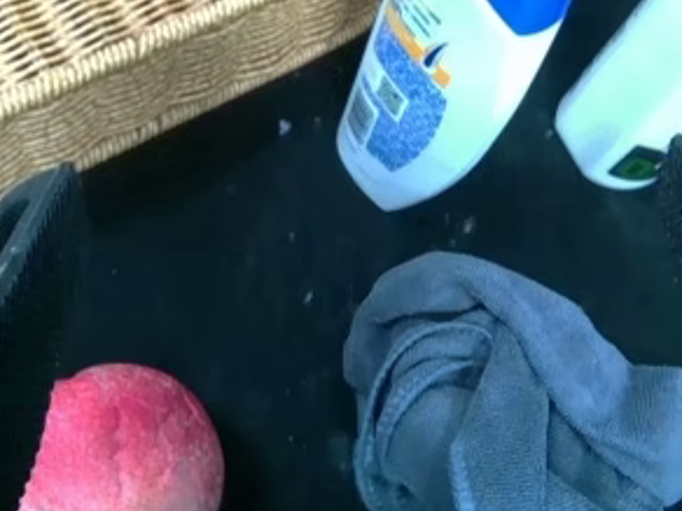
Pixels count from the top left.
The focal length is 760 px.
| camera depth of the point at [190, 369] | 11.2 in |
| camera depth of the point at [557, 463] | 9.8 in |
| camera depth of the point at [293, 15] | 11.7 in |
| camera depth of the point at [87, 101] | 10.3 in |
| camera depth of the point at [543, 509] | 8.8 in |
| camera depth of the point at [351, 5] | 12.7 in |
